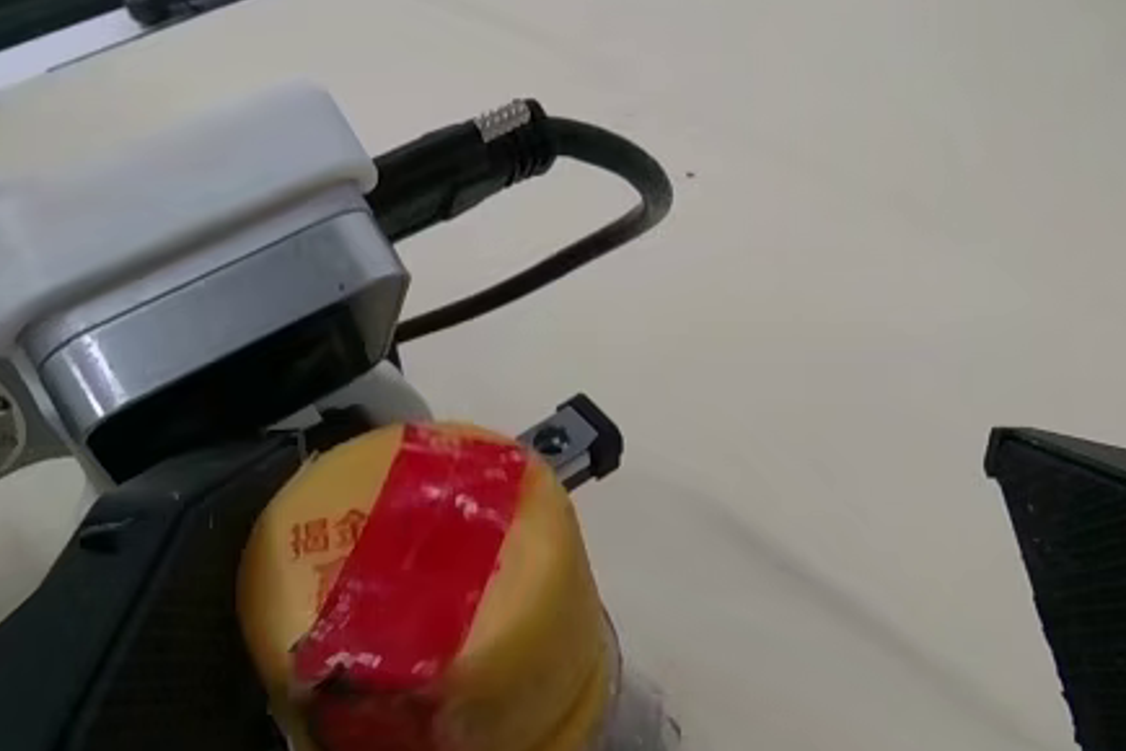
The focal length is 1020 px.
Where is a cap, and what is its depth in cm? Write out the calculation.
Location: (428, 594)
Endpoints: (273, 695), (588, 563)
Apparent span = sqrt((588 - 273)**2 + (695 - 563)**2) = 342 px
Physical span ~ 2.8 cm
Distance from the camera = focal length * physical span / apparent span = 1020 * 2.8 / 342 = 8.4 cm
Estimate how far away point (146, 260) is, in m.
0.115
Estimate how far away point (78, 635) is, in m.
0.065
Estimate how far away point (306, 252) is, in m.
0.122
